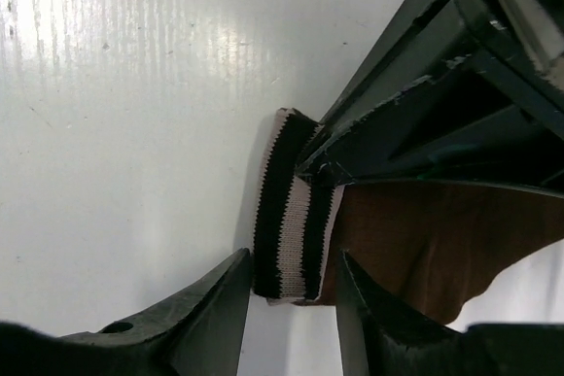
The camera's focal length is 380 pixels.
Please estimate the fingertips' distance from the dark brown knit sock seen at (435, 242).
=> Roughly 3.3 inches.
